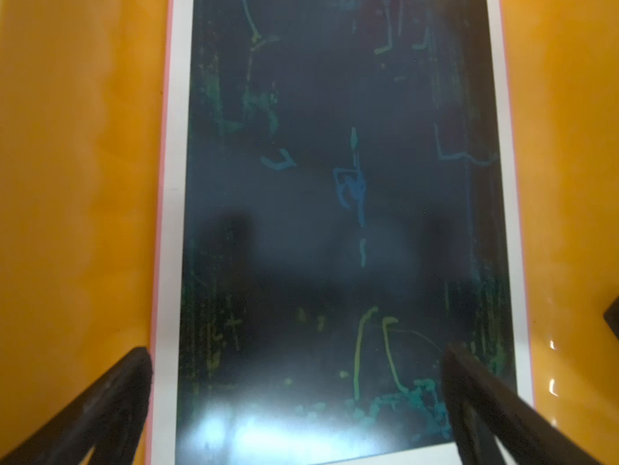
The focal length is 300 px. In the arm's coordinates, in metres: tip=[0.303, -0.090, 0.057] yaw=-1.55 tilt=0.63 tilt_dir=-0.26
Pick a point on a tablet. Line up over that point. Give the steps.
Tablet: at (338, 166)
Going straight down, the gripper lands at: (281, 329)
Error right in the picture ≈ 0.027 m
Error up in the picture ≈ 0.069 m
Picture right, in the arm's axes = (cos(yaw), sin(yaw)) = (cos(-1.55), sin(-1.55)) = (0.021, -1.000)
Picture up, in the arm's axes = (-sin(yaw), cos(yaw)) = (1.000, 0.021)
Move = error right · picture right + error up · picture up = 0.027 · (0.021, -1.000) + 0.069 · (1.000, 0.021) = (0.070, -0.026) m
New position = tip + move = (0.303, -0.090) + (0.070, -0.026) = (0.373, -0.116) m
Length of the move = √(0.070² + (-0.026)²) = 0.075 m
Already lined up (within 0.02 m)? 0.075 ≥ 0.02, so no
